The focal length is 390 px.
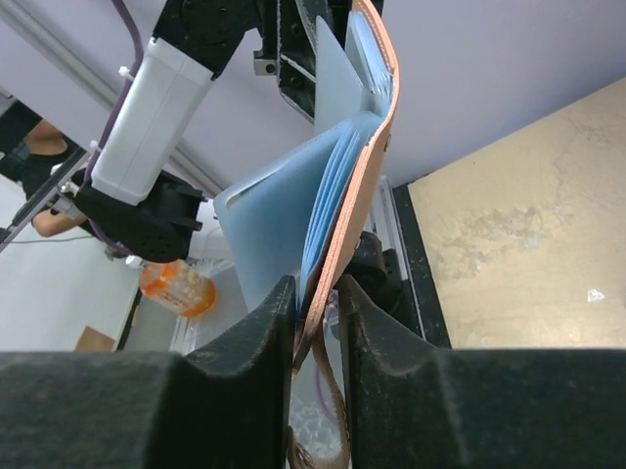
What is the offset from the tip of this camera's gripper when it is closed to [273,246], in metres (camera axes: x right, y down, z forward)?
(-0.019, -0.013, 0.019)

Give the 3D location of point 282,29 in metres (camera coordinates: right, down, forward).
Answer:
(-0.022, -0.122, 0.221)

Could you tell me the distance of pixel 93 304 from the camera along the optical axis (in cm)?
263.5

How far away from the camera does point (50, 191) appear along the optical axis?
995 mm

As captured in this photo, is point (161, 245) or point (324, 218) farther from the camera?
point (161, 245)

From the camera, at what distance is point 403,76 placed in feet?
2.084

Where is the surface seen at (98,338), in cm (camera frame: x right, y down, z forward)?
(-149.0, 66.7, 256.1)

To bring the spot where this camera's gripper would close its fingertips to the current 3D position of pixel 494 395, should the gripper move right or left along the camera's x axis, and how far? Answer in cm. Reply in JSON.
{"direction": "right", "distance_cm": 1.6}

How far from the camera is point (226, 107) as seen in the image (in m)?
0.676

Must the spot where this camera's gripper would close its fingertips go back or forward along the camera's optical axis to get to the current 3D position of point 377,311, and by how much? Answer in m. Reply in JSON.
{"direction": "back", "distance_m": 0.046}

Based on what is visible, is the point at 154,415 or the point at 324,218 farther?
the point at 324,218

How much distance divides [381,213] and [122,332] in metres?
2.602

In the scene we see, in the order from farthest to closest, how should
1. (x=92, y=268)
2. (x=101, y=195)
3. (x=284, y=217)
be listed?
(x=92, y=268) > (x=101, y=195) > (x=284, y=217)

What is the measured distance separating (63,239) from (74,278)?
293 mm

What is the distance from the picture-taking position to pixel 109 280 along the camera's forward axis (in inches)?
110.87

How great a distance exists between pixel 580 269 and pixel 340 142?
1.552 feet

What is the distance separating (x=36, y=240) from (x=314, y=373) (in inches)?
103.22

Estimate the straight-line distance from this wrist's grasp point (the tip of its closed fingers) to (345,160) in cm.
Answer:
4.7

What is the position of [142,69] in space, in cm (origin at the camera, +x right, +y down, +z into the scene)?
(-14.5, -14.0, 31.2)

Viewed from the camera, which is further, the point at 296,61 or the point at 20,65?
the point at 20,65

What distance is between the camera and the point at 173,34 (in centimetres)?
29.1

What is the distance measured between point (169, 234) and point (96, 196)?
8.1cm

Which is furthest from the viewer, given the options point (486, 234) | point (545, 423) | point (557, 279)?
point (486, 234)

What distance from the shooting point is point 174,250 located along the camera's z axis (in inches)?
17.51

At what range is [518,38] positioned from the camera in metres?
0.589

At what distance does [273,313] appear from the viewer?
10.1 cm

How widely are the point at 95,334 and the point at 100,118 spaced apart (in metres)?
2.262
